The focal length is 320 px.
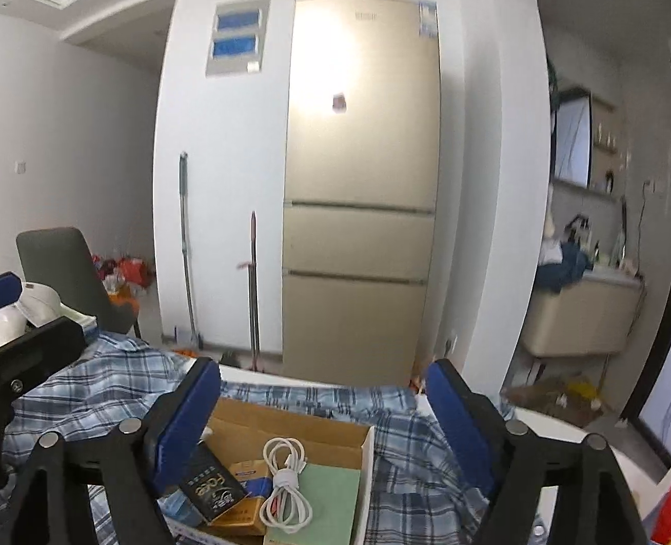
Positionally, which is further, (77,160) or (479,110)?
(77,160)

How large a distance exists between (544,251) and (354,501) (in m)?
1.25

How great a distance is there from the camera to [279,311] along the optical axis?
169.3 centimetres

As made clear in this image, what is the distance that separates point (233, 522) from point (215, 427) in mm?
165

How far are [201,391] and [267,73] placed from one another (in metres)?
1.69

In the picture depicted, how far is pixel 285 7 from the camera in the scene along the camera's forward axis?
48.87 inches

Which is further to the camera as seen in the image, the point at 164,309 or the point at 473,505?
the point at 164,309

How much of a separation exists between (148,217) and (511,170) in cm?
352.5

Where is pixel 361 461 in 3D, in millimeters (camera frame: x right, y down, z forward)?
(32, 218, 317)

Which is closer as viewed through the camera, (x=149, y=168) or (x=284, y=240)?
(x=284, y=240)

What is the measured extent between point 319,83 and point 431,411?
1.00m

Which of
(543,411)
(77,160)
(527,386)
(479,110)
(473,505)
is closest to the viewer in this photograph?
(473,505)

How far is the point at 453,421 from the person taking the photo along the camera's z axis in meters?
0.09

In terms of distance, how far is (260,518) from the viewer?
0.20 m

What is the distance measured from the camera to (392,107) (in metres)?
0.93

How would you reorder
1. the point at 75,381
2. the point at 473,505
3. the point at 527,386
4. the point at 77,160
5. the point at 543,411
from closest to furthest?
the point at 473,505 < the point at 75,381 < the point at 543,411 < the point at 527,386 < the point at 77,160

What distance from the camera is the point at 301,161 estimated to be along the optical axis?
100.4 cm

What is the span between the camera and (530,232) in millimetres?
1066

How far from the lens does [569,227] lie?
138.1cm

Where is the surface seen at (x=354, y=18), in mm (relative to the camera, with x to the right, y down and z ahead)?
(78, -891, 841)

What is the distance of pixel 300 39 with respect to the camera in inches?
34.60

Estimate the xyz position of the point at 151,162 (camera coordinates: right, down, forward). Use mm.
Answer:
(-2097, -1278, 3025)

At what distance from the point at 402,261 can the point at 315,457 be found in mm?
827
